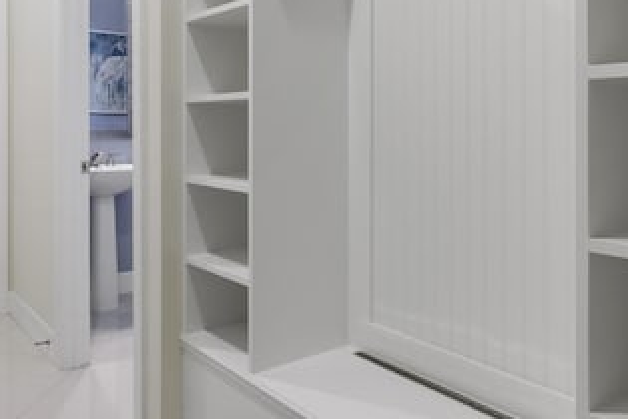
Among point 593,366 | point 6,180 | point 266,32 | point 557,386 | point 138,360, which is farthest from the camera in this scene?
point 6,180

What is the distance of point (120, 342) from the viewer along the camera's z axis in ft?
10.5

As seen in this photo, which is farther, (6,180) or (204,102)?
(6,180)

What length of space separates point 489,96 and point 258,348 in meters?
0.90

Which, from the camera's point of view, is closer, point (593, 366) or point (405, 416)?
point (593, 366)

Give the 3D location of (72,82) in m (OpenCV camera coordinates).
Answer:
(-1.12, -0.59, 2.74)

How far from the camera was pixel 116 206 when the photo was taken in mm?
3961

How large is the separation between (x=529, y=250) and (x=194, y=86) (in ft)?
3.65

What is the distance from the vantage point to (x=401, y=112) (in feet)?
5.44

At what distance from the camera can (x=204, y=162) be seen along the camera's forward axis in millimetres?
1967

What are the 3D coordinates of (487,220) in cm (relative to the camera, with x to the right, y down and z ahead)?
(41, 2, 147)

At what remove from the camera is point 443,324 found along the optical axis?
1.62 metres

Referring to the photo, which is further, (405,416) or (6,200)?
(6,200)

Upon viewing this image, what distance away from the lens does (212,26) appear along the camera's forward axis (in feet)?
6.36

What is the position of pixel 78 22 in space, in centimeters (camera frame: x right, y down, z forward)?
(-111, -88, 273)

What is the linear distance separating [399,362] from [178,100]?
39.8 inches

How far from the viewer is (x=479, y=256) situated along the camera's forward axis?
1504mm

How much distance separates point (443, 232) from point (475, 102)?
34 cm

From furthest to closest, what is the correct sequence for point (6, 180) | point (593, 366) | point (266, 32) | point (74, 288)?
point (6, 180) → point (74, 288) → point (266, 32) → point (593, 366)

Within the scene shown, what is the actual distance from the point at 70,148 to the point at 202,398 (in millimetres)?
1434

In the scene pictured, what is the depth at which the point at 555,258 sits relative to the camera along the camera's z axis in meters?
1.35

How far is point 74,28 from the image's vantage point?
2.72 m

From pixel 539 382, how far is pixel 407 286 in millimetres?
412
